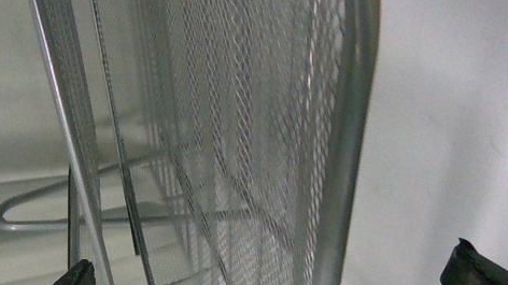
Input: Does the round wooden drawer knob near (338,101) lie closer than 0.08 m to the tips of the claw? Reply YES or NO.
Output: not visible
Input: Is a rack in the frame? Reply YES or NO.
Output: YES
